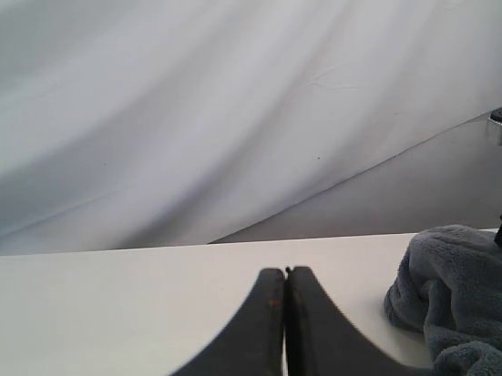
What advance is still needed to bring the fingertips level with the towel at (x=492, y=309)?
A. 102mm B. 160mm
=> B. 160mm
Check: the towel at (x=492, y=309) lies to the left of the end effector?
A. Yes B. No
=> B. No
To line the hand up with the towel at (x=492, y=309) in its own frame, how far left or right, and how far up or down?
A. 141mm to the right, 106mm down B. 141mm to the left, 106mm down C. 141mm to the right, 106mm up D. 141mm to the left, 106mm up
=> A. 141mm to the right, 106mm down
